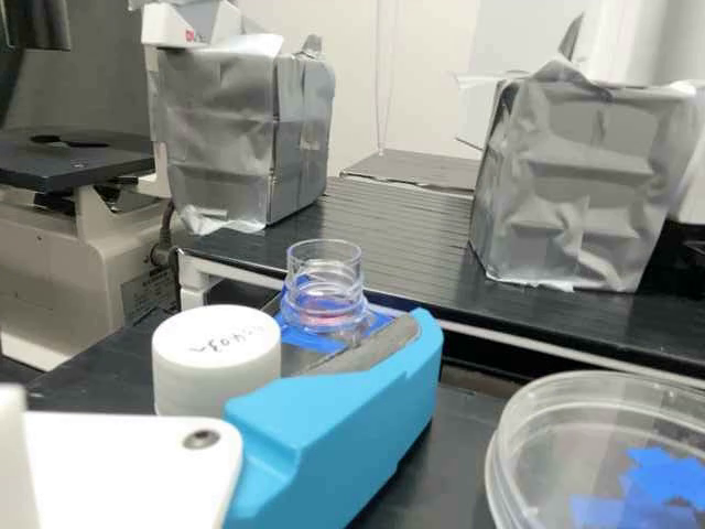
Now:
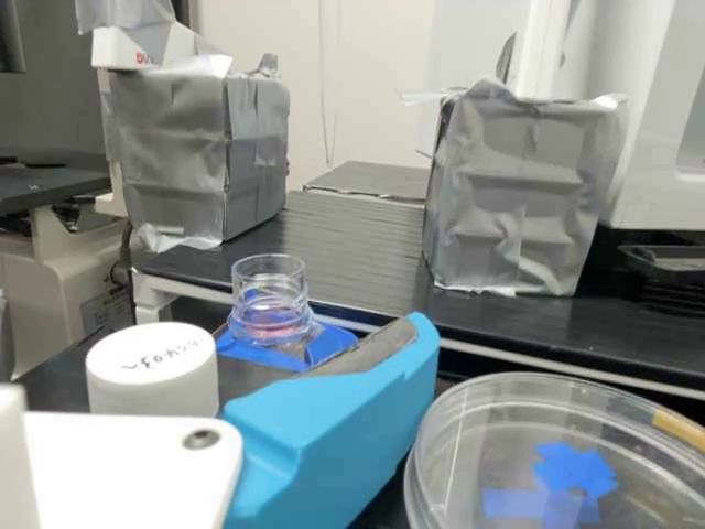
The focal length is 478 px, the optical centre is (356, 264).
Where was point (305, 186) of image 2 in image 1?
[342, 173]
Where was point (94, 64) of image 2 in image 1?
[143, 41]
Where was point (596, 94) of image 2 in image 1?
[670, 79]
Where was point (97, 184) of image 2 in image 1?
[140, 165]
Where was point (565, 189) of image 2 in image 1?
[634, 179]
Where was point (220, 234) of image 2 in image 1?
[264, 218]
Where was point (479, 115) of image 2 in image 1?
[546, 98]
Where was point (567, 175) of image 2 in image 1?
[637, 165]
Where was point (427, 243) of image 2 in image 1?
[477, 233]
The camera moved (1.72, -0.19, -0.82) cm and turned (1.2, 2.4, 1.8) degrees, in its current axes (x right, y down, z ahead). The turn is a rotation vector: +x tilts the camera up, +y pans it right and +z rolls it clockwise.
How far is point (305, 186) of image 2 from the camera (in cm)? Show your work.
Match in image 1: (342, 173)
Lens distortion: small
Without the rotation = (342, 173) rotated by (-1.2, -2.4, -1.8) degrees = (319, 184)
Disparity in x = 319 - 305 = 14 px
Pixels from centre = 319 - 356 = -37 px
Depth = (focal length × move right - pixels from centre × move ahead) / disparity = (478 × 1.72 - (-37) × (-0.82)) / 14 = (822.16 - 30.34) / 14 = 791.82 / 14 = 56.6 cm
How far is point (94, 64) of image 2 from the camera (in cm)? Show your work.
Match in image 1: (143, 41)
Lens distortion: small
Without the rotation = (143, 41) rotated by (-1.2, -2.4, -1.8) degrees = (114, 56)
Disparity in x = 114 - 94 = 20 px
Pixels from centre = 114 - 356 = -242 px
Depth = (focal length × move right - pixels from centre × move ahead) / disparity = (478 × 1.72 - (-242) × (-0.82)) / 20 = (822.16 - 198.44) / 20 = 623.72 / 20 = 31.2 cm
